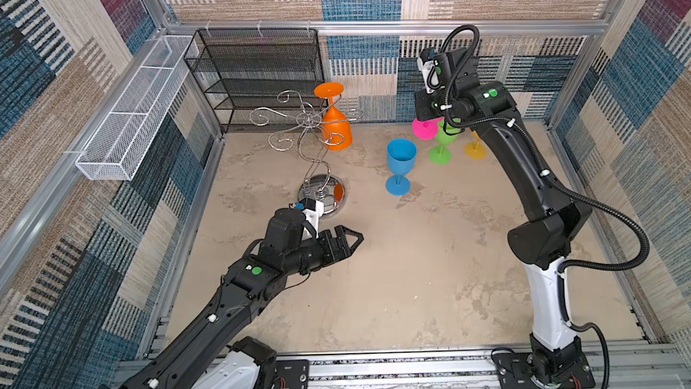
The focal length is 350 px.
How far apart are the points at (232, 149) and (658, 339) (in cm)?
130.4
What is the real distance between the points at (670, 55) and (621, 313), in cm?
61.4
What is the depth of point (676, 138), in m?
0.77
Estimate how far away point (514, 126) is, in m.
0.57
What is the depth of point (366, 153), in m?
1.16
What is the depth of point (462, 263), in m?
0.92
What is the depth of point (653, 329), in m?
0.85
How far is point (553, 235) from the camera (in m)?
0.53
